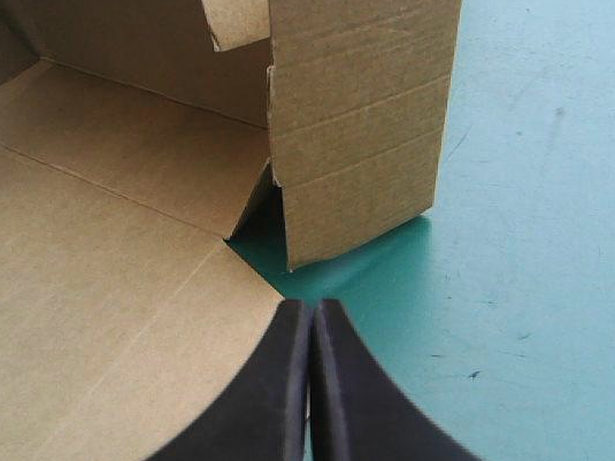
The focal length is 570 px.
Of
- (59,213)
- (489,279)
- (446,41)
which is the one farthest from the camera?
(59,213)

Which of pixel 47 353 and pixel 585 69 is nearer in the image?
pixel 47 353

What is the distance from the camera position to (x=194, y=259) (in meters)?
0.332

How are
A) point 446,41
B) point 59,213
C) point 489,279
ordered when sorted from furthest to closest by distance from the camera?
point 59,213 > point 489,279 > point 446,41

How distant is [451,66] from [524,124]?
0.144 metres

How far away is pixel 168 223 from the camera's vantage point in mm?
352

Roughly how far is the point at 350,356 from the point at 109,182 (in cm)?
32.3

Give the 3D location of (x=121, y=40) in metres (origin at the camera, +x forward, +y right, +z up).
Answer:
(0.422, -0.141, 0.144)

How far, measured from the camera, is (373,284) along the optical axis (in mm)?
310

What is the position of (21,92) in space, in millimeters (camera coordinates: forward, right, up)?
(461, -235, 113)

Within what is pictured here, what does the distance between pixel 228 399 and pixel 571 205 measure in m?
0.307

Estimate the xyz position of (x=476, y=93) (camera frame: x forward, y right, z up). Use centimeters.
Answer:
(41.5, 12.5, 10.1)

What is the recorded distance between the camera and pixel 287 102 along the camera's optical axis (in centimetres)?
23.4

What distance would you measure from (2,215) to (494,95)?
0.347m

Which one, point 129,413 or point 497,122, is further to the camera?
point 497,122

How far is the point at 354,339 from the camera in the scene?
102 millimetres

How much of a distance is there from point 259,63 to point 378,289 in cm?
17.2

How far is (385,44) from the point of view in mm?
241

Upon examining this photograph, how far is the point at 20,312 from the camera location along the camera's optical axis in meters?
0.316

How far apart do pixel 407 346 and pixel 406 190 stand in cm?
8.4

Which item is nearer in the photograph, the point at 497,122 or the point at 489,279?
the point at 489,279

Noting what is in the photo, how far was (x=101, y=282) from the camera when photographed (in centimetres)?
32.5

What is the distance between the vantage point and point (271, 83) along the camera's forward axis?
224 mm
